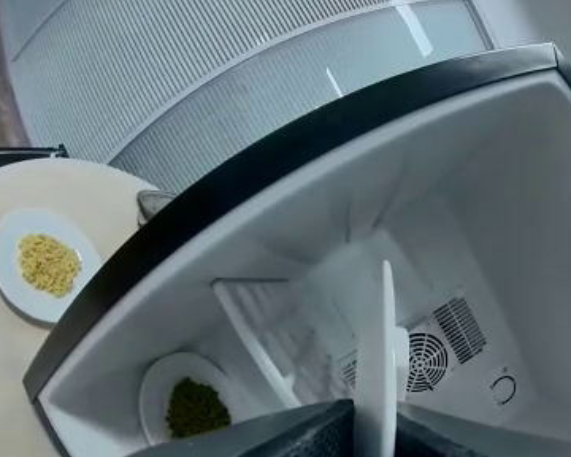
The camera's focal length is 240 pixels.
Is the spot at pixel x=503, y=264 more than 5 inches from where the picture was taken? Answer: yes
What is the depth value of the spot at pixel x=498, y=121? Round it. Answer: Around 10 centimetres.
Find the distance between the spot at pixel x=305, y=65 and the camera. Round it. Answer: Roughly 100 centimetres.
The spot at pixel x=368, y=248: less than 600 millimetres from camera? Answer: yes
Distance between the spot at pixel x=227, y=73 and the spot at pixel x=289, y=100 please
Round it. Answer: Roughly 29 centimetres in a straight line.
